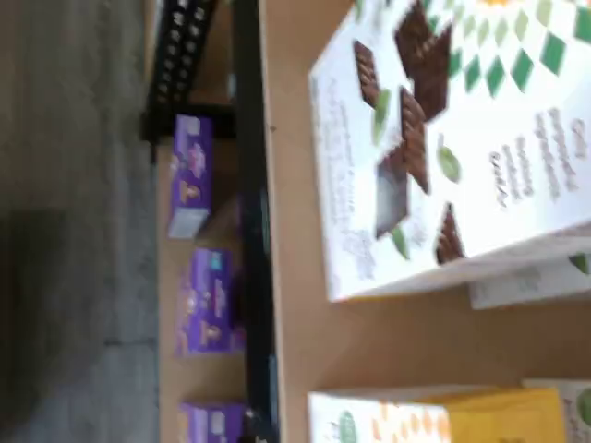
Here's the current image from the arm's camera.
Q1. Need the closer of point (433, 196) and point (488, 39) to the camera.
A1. point (488, 39)

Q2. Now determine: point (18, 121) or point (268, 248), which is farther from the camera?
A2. point (18, 121)

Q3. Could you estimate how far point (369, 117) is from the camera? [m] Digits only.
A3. 0.26

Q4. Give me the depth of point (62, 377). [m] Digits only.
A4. 0.91

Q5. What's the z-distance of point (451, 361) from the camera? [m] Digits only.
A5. 0.33

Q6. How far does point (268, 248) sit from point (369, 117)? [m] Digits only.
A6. 0.10

